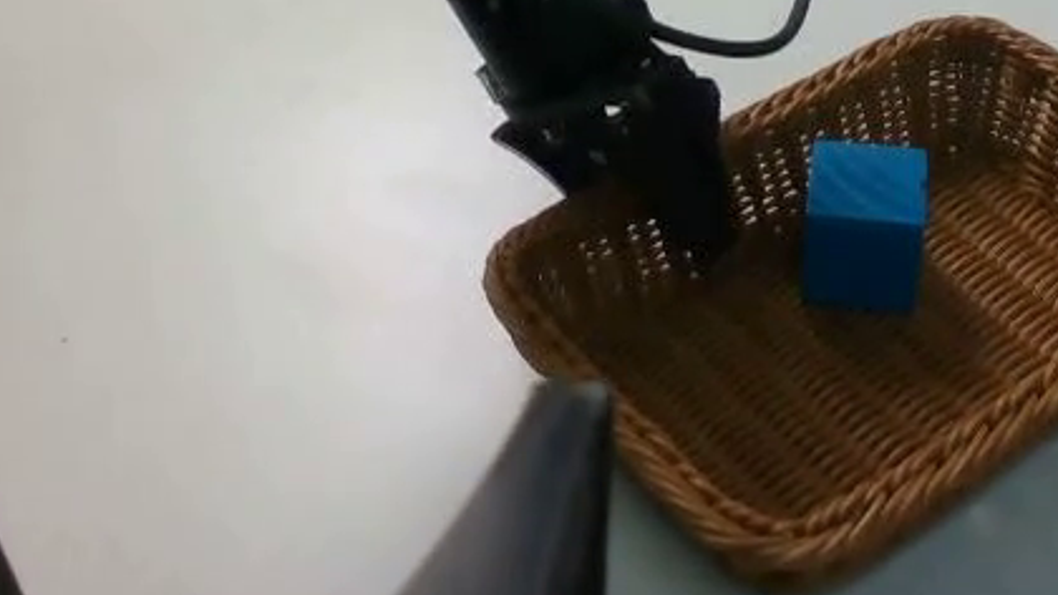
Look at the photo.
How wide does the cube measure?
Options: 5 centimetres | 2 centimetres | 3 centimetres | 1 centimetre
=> 5 centimetres
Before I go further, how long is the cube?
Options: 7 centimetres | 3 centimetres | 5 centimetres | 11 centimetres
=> 7 centimetres
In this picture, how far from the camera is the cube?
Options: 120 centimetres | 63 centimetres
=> 63 centimetres
